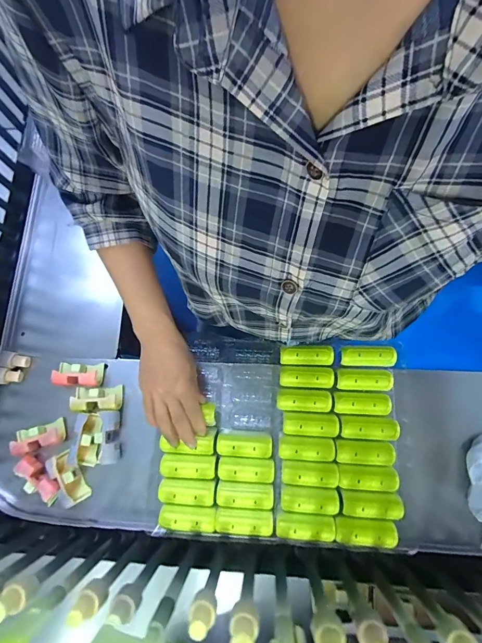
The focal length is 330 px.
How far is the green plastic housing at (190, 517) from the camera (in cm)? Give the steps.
Opposite edges: (157, 518), (215, 521)
Actual size ≈ 7.7 cm
Size in pixels = √((215 − 157)² + (521 − 518)²) = 58 px
Depth = focal length × actual size / size in pixels = 330 × 7.7 / 58 = 43.8 cm
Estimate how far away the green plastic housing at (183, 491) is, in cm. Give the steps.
Opposite edges: (157, 492), (215, 494)
Actual size ≈ 7.8 cm
Size in pixels = √((215 − 157)² + (494 − 492)²) = 58 px
Depth = focal length × actual size / size in pixels = 330 × 7.8 / 58 = 44.4 cm
